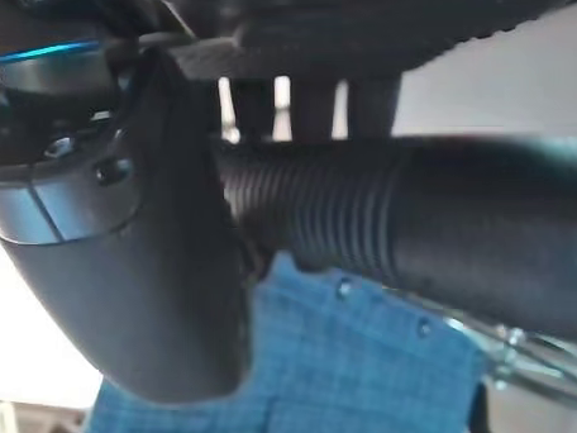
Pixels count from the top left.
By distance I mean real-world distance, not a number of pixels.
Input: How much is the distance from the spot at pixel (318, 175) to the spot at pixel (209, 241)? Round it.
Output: 3 cm.
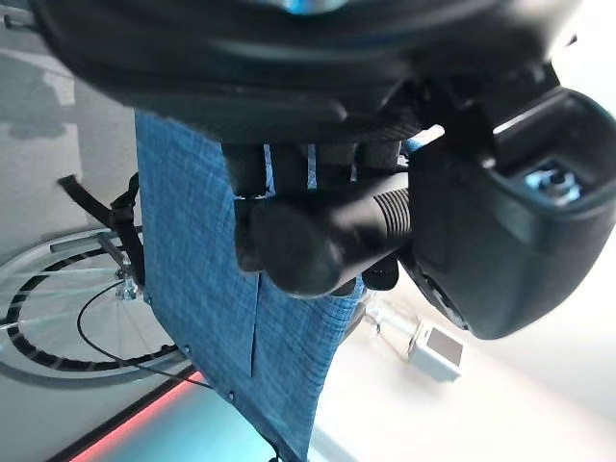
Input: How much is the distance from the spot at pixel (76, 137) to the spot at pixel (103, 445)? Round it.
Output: 123 cm.
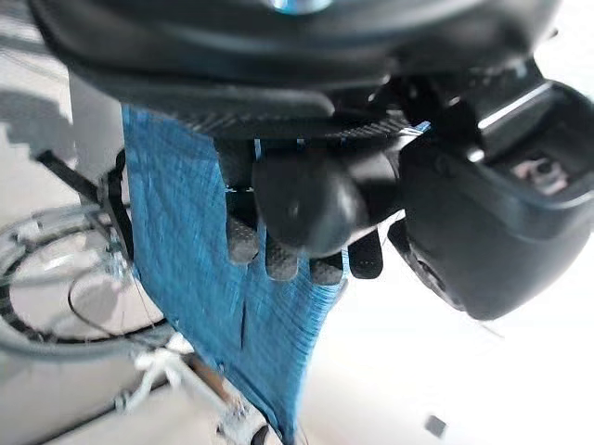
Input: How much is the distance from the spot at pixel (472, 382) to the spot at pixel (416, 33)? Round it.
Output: 122 cm.
